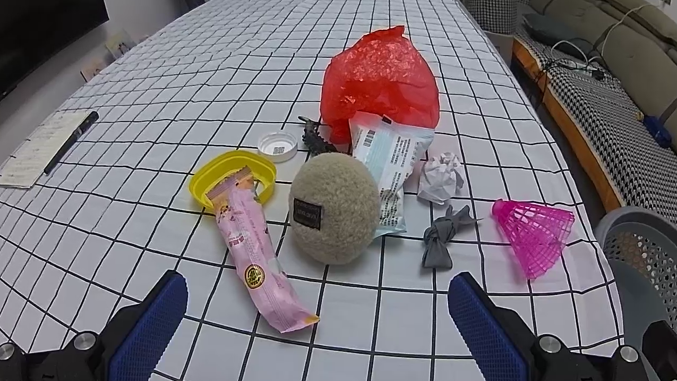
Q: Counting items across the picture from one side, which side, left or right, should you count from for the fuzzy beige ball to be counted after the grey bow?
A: right
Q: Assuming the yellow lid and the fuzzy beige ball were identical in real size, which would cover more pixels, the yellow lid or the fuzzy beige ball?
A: the fuzzy beige ball
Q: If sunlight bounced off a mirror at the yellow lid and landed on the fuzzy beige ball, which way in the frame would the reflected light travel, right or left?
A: right
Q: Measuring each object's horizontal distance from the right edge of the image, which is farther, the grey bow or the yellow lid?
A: the yellow lid
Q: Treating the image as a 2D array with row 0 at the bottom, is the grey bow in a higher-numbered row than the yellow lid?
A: no
